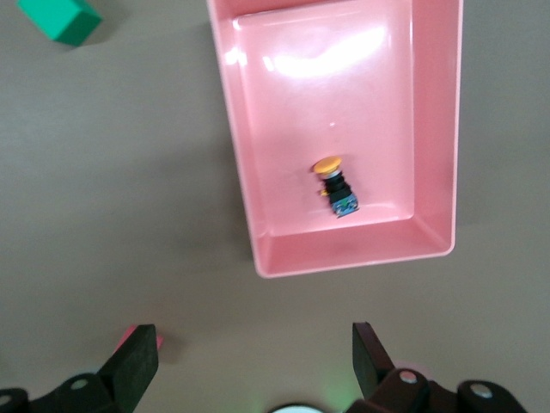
Which one, the green cube near 60,17 or the button, is farther from the gripper's fingertips? Answer in JSON.
=> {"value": "green cube"}
Is the pink bin near 344,258 beyond a 100 millimetres straight-line reach from the fingertips of the gripper? Answer in JSON.
=> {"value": true}
